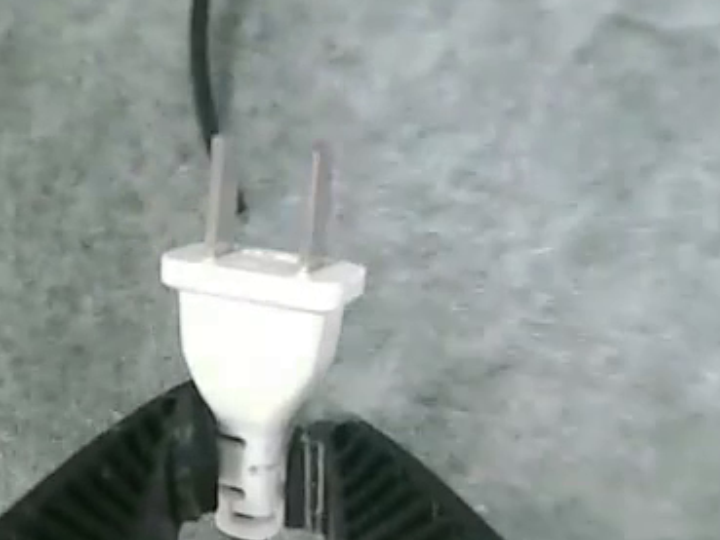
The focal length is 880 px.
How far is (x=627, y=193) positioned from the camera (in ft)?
0.527

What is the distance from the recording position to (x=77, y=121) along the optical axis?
170mm

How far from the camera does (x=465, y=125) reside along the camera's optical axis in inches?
6.31

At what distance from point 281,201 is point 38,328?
6.3 centimetres

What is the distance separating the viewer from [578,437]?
180 mm

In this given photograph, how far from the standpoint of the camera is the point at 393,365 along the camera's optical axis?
180 millimetres

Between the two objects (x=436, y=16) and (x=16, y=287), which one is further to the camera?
(x=16, y=287)

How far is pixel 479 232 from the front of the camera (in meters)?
0.167

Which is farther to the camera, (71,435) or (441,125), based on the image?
(71,435)

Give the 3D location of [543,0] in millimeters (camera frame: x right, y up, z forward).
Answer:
(31, 45, 151)

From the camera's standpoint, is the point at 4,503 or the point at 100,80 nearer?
the point at 100,80

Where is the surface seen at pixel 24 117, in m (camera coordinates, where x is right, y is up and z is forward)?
(-0.067, 0.030, 0.171)

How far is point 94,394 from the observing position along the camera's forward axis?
19.2cm

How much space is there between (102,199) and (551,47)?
0.091 m

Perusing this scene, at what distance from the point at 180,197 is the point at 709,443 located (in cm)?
11.4

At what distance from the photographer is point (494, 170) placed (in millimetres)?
162

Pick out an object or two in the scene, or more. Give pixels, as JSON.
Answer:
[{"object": "two-prong plug", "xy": [258, 312]}]
